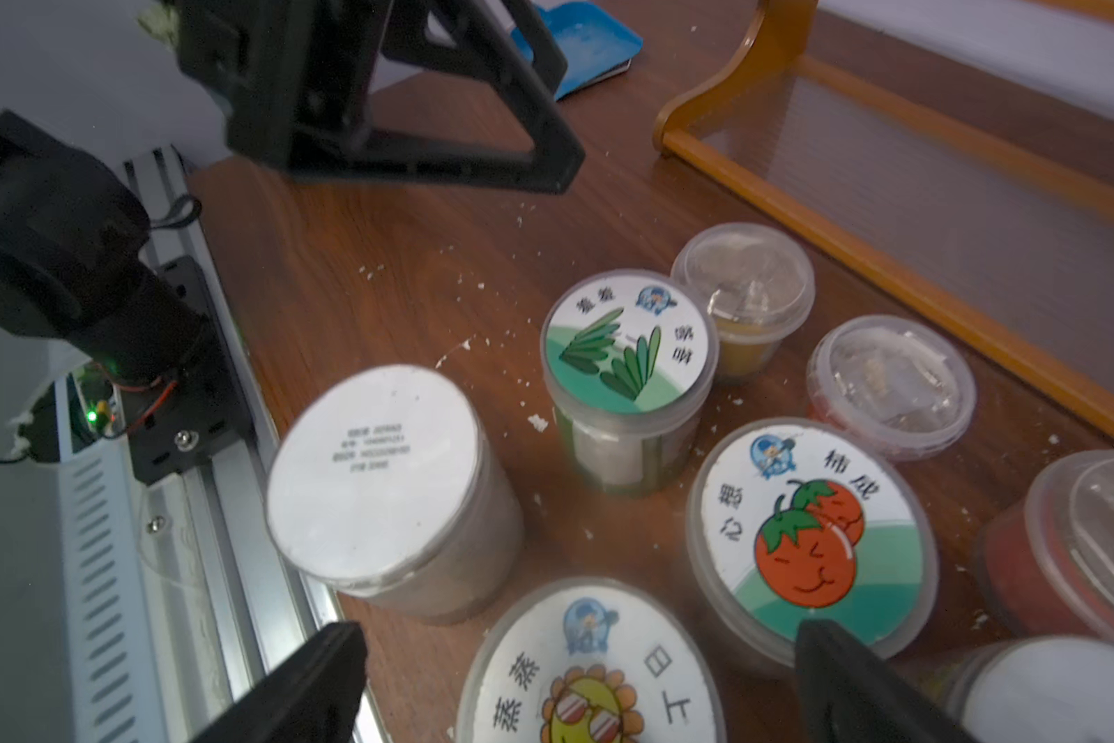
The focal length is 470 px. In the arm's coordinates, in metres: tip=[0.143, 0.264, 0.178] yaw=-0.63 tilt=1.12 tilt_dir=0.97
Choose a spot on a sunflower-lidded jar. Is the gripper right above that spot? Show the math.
Sunflower-lidded jar: at (586, 692)
Where the gripper would land: (575, 690)
Error right in the image ≈ 0.003 m
Error up in the image ≈ 0.000 m
Image right, in the arm's axes = (cos(yaw), sin(yaw)) = (cos(-0.63), sin(-0.63)) = (0.808, -0.589)
Image up, in the arm's axes = (-sin(yaw), cos(yaw)) = (0.589, 0.808)
Move = error right × image right + error up × image up = 0.003 × (0.808, -0.589) + 0.000 × (0.589, 0.808) = (0.002, -0.002) m
New position = tip + move = (0.143, 0.264) + (0.002, -0.002) = (0.145, 0.262) m
Distance to move = √(0.002² + (-0.002)²) = 0.003 m
Lined up (within 0.02 m)? 0.003 < 0.02, so yes
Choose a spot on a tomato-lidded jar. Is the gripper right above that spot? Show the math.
Tomato-lidded jar: at (812, 534)
Where the gripper would land: (575, 690)
Error right in the image ≈ 0.086 m
Error up in the image ≈ 0.045 m
Image right, in the arm's axes = (cos(yaw), sin(yaw)) = (cos(-0.63), sin(-0.63)) = (0.808, -0.589)
Image up, in the arm's axes = (-sin(yaw), cos(yaw)) = (0.589, 0.808)
Move = error right × image right + error up × image up = 0.086 × (0.808, -0.589) + 0.045 × (0.589, 0.808) = (0.096, -0.014) m
New position = tip + move = (0.143, 0.264) + (0.096, -0.014) = (0.239, 0.250) m
Distance to move = √(0.096² + (-0.014)²) = 0.097 m
Lined up (within 0.02 m)? 0.097 ≥ 0.02, so no
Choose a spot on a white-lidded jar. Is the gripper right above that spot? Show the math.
White-lidded jar: at (376, 475)
Where the gripper would land: (575, 690)
Error right in the image ≈ -0.072 m
Error up in the image ≈ 0.061 m
Image right, in the arm's axes = (cos(yaw), sin(yaw)) = (cos(-0.63), sin(-0.63)) = (0.808, -0.589)
Image up, in the arm's axes = (-sin(yaw), cos(yaw)) = (0.589, 0.808)
Move = error right × image right + error up × image up = -0.072 × (0.808, -0.589) + 0.061 × (0.589, 0.808) = (-0.022, 0.092) m
New position = tip + move = (0.143, 0.264) + (-0.022, 0.092) = (0.121, 0.356) m
Distance to move = √((-0.022)² + 0.092²) = 0.095 m
Lined up (within 0.02 m)? 0.095 ≥ 0.02, so no
